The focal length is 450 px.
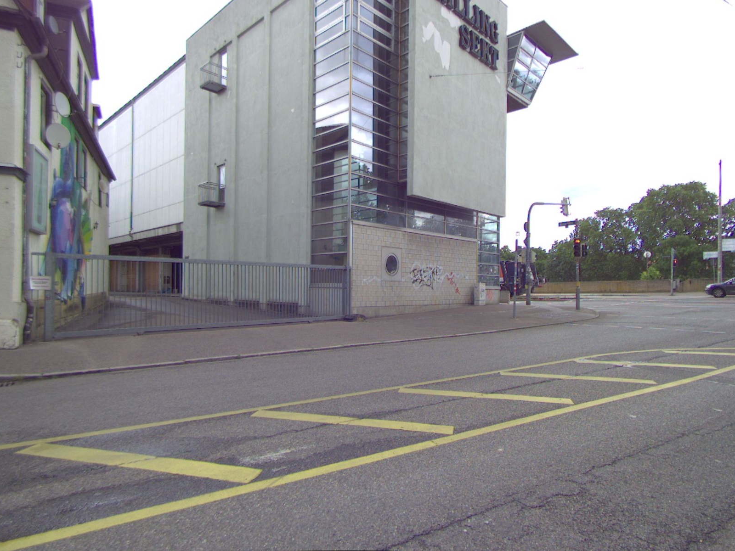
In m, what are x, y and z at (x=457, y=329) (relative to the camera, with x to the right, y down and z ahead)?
(2.70, 1.57, 13.69)

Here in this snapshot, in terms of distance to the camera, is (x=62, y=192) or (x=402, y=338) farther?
(x=62, y=192)

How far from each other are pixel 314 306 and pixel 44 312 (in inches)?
401

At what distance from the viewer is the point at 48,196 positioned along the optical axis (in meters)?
12.0

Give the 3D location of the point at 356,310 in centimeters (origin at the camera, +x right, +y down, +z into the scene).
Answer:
(-43, 132, 1791)

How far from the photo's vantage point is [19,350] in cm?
867

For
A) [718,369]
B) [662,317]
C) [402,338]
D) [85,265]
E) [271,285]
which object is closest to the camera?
[718,369]

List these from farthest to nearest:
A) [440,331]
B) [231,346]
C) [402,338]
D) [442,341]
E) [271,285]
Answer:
[271,285] → [440,331] → [402,338] → [442,341] → [231,346]

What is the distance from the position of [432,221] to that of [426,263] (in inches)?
85.1

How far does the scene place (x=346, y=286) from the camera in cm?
1723

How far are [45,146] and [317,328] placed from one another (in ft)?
29.0

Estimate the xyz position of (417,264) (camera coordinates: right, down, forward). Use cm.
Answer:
(231, -49, 2085)

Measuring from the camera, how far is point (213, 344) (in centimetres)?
1016

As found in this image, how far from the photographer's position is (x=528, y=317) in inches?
653

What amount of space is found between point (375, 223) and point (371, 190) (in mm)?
1312

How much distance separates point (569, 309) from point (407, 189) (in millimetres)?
8417

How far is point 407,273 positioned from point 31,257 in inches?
541

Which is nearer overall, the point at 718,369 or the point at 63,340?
the point at 718,369

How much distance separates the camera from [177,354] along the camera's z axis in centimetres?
896

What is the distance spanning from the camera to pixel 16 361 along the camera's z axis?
779 centimetres

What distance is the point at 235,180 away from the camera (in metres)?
23.1

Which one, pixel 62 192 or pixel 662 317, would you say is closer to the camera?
pixel 62 192

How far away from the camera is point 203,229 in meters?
25.3
